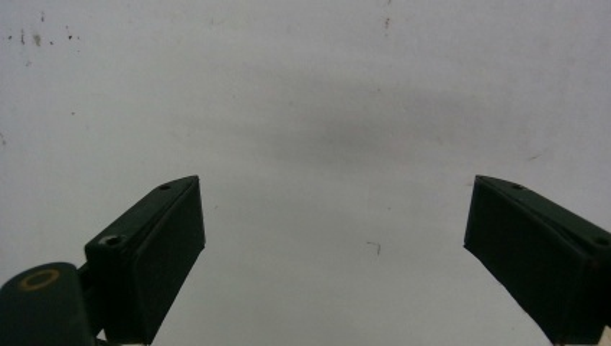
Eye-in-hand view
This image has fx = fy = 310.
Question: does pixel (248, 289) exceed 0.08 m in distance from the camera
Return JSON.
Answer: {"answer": true}

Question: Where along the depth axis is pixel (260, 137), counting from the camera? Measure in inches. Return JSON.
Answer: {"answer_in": 6.4}

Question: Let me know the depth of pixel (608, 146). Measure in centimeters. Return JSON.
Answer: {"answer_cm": 13.1}

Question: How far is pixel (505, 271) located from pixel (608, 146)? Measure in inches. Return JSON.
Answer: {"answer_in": 3.8}

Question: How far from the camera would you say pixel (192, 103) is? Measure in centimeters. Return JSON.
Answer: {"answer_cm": 16.6}

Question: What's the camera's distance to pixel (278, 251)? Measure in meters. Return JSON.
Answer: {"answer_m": 0.170}

